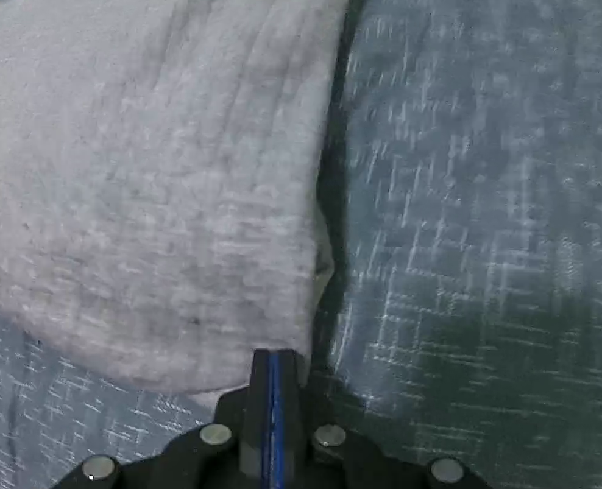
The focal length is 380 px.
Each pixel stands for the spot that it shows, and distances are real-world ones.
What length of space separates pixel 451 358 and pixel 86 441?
0.497 ft

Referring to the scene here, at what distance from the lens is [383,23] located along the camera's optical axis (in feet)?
0.491

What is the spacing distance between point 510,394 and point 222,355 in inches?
3.89

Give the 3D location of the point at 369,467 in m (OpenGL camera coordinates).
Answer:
(0.015, -0.045, -0.066)

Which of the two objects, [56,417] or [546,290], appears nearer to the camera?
[546,290]

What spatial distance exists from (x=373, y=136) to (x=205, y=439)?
11.5 centimetres

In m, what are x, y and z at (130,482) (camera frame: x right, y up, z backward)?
(-0.035, -0.049, -0.061)

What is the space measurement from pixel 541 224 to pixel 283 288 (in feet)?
0.299

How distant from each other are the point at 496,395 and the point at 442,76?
0.392 feet

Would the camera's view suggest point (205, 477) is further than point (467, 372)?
No

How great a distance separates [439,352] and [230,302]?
7.2 centimetres

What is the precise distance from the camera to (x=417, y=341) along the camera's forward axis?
0.367 ft

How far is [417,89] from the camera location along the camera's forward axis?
0.136 m

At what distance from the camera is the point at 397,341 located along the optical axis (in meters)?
0.113

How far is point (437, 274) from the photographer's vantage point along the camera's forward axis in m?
0.115

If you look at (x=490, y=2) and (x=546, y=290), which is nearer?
(x=546, y=290)

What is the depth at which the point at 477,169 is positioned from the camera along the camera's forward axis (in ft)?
0.397

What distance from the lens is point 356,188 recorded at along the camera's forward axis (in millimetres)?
132

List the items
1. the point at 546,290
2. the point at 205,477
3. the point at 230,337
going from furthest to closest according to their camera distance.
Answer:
the point at 230,337, the point at 546,290, the point at 205,477

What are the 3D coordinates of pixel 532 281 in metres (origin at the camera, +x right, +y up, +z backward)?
(0.075, -0.010, -0.105)

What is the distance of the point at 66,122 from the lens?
173 mm

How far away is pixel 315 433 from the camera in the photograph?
0.259 feet

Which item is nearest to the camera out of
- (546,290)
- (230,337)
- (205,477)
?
(205,477)
